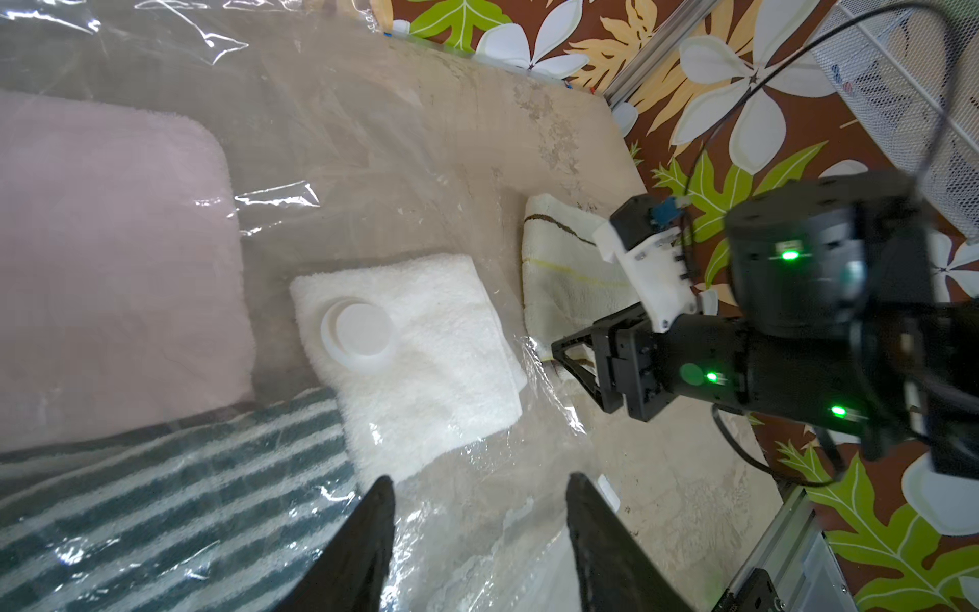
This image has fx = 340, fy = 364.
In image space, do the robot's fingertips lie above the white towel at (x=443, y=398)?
No
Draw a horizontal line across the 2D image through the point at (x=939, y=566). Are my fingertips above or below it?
Above
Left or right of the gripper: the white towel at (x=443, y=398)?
Left
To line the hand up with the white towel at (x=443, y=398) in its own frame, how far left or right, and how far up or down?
Left 3.2 cm; down 9.1 cm
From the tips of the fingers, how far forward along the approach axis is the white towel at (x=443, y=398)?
13.9 cm
